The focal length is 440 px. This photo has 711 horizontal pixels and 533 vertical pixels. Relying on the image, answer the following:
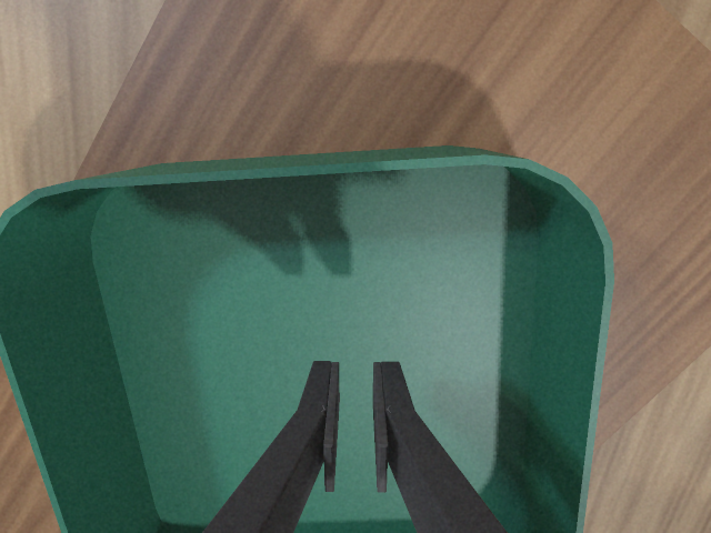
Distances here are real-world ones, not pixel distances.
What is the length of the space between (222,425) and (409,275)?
10.8cm

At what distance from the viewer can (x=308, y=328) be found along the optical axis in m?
0.183

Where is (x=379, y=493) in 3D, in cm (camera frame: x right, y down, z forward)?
(1.1, 10.7, 20.9)

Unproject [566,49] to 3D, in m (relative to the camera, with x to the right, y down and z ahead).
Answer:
(0.072, -0.075, 0.152)

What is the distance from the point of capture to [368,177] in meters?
0.164

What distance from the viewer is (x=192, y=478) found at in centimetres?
20.8

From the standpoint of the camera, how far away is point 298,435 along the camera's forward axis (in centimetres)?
10.2

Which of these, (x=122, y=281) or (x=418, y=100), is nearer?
(x=418, y=100)

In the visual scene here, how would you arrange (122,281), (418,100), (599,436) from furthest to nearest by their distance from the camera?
(599,436) → (122,281) → (418,100)

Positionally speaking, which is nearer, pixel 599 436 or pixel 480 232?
pixel 480 232

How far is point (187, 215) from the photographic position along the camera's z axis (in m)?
0.170

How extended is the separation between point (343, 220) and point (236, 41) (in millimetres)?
72

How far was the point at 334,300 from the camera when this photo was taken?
0.587 feet

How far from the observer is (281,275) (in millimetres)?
176

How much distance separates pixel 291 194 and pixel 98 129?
0.247ft

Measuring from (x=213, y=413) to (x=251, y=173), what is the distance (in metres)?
0.127

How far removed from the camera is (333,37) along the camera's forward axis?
0.152m
